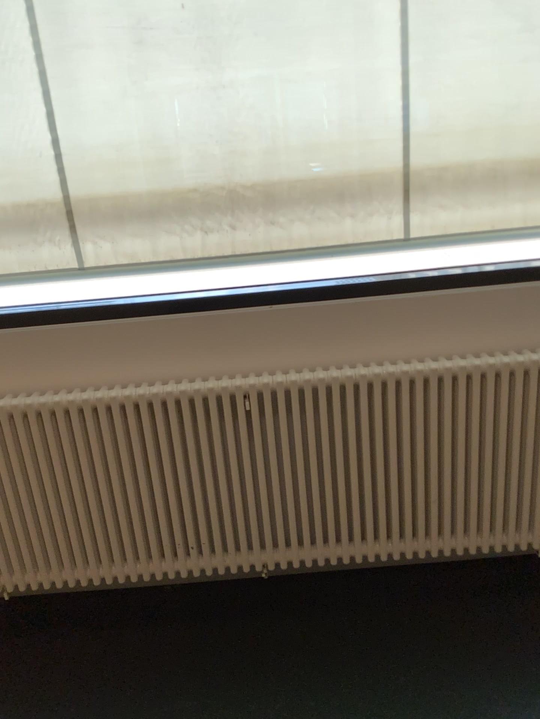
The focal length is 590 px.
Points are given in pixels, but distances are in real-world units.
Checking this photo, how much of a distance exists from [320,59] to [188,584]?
6.36ft

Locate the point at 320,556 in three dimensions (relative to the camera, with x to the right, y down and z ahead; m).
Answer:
(0.19, 0.74, 2.14)

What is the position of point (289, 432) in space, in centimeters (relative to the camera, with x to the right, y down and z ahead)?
(7, 28, 206)

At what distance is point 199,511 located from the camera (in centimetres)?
212

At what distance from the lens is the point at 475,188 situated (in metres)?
4.44

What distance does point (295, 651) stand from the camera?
1939mm

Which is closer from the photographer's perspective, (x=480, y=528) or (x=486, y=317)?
(x=486, y=317)

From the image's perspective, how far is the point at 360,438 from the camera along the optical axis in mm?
2004

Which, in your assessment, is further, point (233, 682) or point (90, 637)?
point (90, 637)

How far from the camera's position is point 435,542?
6.95ft

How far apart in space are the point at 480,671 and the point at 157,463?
3.97 ft

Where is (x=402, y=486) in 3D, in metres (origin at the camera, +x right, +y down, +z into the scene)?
(0.46, 0.46, 2.06)

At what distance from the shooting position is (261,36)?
1929 millimetres

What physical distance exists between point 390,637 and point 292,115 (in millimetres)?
1770

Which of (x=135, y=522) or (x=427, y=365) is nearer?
(x=427, y=365)

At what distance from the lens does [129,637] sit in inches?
80.7

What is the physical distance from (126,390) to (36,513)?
590 millimetres

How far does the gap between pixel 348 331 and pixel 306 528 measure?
0.73m

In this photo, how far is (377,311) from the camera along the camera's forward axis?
1969mm

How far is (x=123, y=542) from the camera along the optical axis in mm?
2146

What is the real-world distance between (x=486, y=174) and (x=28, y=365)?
3.66 meters
